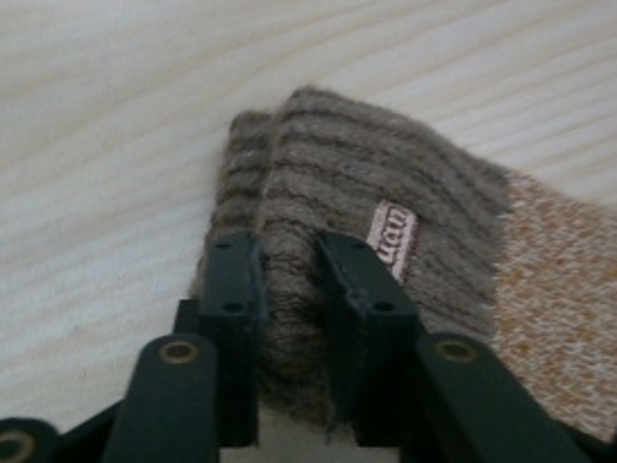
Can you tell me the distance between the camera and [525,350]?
0.458 ft

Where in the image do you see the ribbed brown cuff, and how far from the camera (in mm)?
[379,182], 119 mm

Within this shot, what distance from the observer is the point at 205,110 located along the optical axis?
6.28 inches

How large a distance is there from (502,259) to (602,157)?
75 mm

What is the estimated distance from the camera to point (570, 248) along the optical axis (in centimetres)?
16.4

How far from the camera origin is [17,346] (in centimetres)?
12.6

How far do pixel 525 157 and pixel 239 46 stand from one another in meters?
0.106

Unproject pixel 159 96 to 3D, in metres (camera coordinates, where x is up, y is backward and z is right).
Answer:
(0.044, -0.157, -0.049)

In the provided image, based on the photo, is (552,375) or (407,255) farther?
(552,375)

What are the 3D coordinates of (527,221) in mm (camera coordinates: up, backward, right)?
(3, -155, 64)

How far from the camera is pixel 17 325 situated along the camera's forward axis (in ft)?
0.419

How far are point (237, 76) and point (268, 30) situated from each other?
22 millimetres

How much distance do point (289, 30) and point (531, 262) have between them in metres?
0.110

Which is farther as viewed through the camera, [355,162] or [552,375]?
[552,375]

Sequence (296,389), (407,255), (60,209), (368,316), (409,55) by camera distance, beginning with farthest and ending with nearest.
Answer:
1. (409,55)
2. (60,209)
3. (407,255)
4. (296,389)
5. (368,316)

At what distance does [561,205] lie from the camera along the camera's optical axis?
17.3 cm

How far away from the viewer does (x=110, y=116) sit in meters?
0.151

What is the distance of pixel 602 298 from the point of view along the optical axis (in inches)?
6.42
